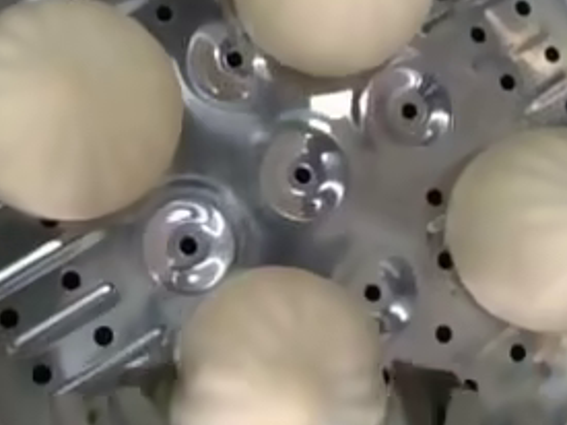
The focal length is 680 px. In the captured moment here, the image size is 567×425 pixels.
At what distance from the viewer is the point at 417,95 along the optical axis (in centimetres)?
26.8

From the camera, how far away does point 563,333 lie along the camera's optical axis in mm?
254

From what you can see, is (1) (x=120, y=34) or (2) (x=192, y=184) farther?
(2) (x=192, y=184)

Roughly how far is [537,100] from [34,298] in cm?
20.8

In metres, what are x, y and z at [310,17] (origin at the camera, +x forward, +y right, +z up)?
(0.231, 0.009, 0.066)

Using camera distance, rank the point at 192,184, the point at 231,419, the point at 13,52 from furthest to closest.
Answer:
the point at 192,184 → the point at 231,419 → the point at 13,52

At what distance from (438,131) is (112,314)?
142 mm

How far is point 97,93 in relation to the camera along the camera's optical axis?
0.200 meters

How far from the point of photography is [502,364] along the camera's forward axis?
10.10 inches

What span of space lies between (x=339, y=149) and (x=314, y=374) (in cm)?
8.5

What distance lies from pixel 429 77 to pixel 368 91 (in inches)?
1.04

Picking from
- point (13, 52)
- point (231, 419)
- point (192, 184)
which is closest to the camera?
point (13, 52)

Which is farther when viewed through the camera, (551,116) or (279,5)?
(551,116)

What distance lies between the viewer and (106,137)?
20.2cm

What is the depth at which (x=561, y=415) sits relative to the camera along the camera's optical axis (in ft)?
0.849

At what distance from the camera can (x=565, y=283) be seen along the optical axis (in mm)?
231

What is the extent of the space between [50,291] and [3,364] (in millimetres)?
29

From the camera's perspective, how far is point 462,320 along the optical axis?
257 mm

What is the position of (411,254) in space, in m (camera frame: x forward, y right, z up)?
(0.258, 0.048, -0.016)

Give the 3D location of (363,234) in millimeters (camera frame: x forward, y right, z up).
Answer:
(256, 30, -8)

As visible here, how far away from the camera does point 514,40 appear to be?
0.278 meters

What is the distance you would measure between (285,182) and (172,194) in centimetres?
4.2

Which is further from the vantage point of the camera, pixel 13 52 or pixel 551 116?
pixel 551 116
